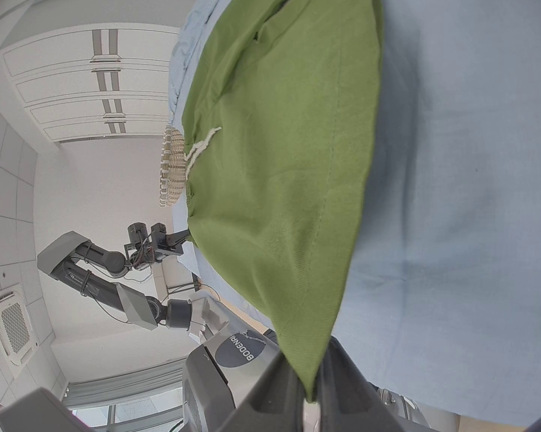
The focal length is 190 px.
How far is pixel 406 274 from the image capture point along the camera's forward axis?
0.264ft

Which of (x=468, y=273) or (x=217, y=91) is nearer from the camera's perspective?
(x=468, y=273)

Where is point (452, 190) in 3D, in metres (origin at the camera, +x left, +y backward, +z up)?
(-0.077, -0.062, 0.014)

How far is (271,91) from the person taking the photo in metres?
0.16

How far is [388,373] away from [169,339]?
12.829 feet

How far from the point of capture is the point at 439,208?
67mm

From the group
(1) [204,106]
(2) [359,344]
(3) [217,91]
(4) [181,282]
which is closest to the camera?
(2) [359,344]

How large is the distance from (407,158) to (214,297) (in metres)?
0.51

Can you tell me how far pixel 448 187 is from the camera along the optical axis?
2.48 inches

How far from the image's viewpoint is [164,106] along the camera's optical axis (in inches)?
69.91

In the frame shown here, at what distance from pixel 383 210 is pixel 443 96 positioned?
0.07m

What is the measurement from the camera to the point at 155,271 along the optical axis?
2.98 m

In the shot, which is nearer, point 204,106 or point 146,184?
point 204,106

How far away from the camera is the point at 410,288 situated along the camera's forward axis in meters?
0.08

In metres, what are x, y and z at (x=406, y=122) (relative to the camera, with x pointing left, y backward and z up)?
(-0.065, -0.078, 0.049)

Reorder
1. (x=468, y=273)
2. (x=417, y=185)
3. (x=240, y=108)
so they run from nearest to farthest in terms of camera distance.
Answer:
1. (x=468, y=273)
2. (x=417, y=185)
3. (x=240, y=108)

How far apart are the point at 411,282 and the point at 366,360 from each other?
0.227 feet

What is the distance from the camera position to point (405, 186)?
0.266 feet

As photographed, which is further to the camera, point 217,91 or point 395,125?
point 217,91

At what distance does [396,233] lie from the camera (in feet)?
0.28

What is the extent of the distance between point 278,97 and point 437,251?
158mm

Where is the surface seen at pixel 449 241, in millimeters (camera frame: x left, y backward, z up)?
(-78, -63, -9)

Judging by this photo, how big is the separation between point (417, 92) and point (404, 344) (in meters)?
0.14
